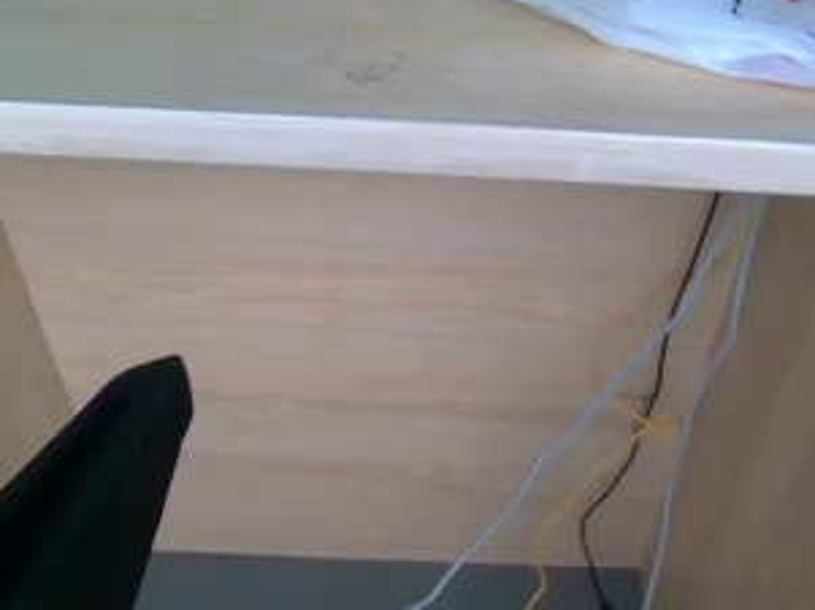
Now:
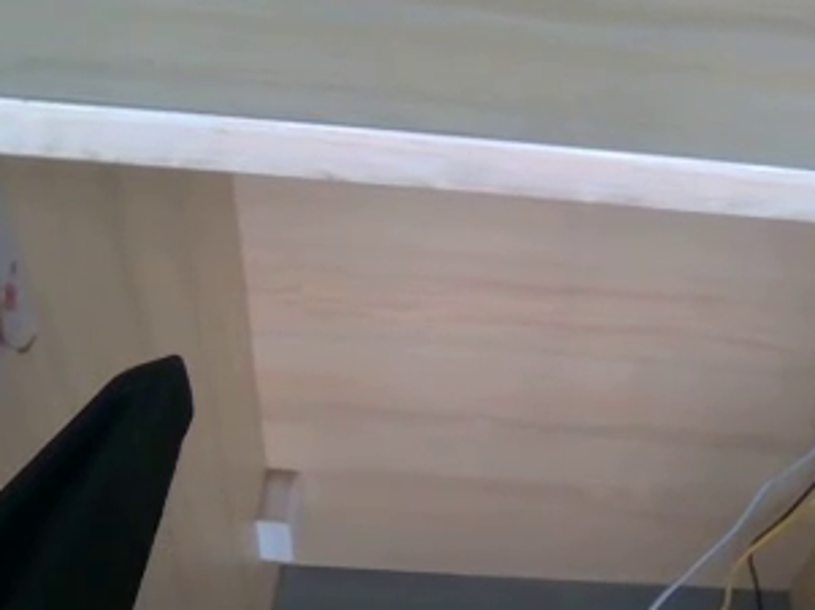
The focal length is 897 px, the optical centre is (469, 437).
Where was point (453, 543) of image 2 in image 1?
[291, 523]
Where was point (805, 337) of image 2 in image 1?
[583, 306]
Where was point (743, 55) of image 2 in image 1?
out of view
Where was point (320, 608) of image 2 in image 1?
[162, 588]
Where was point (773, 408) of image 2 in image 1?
[571, 380]
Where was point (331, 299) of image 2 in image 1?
[105, 279]
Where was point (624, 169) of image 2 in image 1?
out of view
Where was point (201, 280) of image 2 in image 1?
out of view
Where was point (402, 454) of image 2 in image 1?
[216, 433]
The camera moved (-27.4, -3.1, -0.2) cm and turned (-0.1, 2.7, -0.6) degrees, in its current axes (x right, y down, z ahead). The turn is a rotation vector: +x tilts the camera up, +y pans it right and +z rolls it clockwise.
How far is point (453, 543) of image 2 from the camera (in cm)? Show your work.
Same point in image 1: (291, 523)
Lens distortion: small
Corrected for the turn = (291, 523) rotated by (0.1, -2.7, 0.6) degrees = (246, 520)
Disparity in x = 246 - 453 = -207 px
Pixels from centre = 246 - 469 = -223 px
Depth = (focal length * move right - pixels from centre * move ahead) / disparity = (897 * (-27.4) - (-223) * (-0.2)) / (-207) = (-24577.8 - 44.6) / (-207) = -24622.4 / (-207) = 118.9 cm
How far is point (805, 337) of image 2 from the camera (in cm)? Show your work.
Same point in image 1: (583, 306)
Lens distortion: small
Corrected for the turn = (583, 306) rotated by (0.1, -2.7, 0.6) degrees = (542, 306)
Disparity in x = 542 - 805 = -263 px
Pixels from centre = 542 - 469 = 73 px
Depth = (focal length * move right - pixels from centre * move ahead) / disparity = (897 * (-27.4) - 73 * (-0.2)) / (-263) = (-24577.8 - (-14.6)) / (-263) = -24563.2 / (-263) = 93.4 cm
